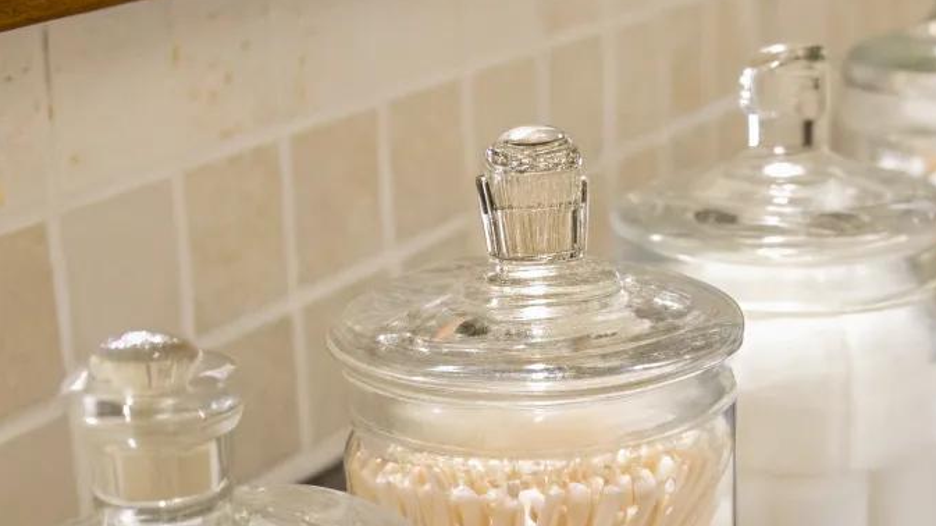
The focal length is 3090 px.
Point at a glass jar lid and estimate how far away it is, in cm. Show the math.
Location: (533, 302)
Edge pixels: (333, 329), (726, 298)
Apparent size = sqrt((726 - 333)^2 + (329 - 298)^2) = 394 px
Physical size: about 9.9 cm
Distance = focal length * physical size / apparent size = 3090 * 9.9 / 394 = 77.6 cm
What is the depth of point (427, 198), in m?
1.036
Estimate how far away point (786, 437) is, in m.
0.890
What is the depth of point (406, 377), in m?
0.767
